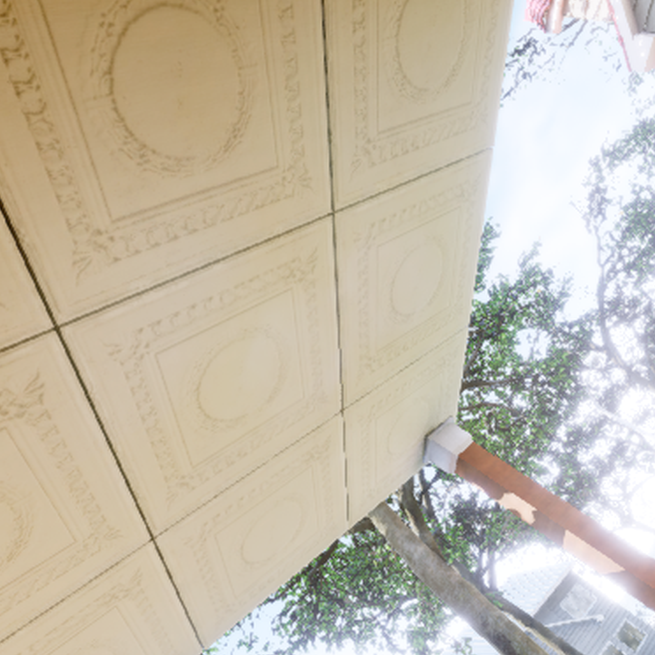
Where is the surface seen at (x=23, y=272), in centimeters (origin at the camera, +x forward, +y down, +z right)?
(149, -13, -74)

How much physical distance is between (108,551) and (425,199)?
1.86 meters

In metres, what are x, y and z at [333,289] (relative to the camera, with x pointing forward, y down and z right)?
(2.29, -0.14, 0.03)

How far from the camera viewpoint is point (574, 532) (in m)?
2.85

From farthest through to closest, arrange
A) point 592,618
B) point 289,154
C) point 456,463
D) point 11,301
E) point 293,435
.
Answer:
1. point 592,618
2. point 456,463
3. point 293,435
4. point 289,154
5. point 11,301

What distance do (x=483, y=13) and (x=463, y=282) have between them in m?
1.21

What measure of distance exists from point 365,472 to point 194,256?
1783 millimetres

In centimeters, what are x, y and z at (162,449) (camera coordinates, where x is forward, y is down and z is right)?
(202, 44, -58)

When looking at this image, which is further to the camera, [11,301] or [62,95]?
[11,301]

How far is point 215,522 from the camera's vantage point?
239 centimetres

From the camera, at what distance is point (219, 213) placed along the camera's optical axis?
1.79 metres

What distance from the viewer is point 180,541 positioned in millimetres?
2289

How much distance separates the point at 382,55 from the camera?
1972 mm

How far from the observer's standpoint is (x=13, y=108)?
4.40 ft

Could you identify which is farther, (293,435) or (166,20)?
(293,435)

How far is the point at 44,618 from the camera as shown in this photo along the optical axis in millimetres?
1976

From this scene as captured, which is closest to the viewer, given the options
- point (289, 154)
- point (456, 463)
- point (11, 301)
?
point (11, 301)

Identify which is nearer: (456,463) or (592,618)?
(456,463)

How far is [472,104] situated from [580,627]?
30.5 metres

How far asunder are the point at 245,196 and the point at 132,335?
548 millimetres

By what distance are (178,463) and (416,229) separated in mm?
1379

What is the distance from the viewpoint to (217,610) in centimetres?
268

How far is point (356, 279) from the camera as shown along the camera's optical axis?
7.73ft
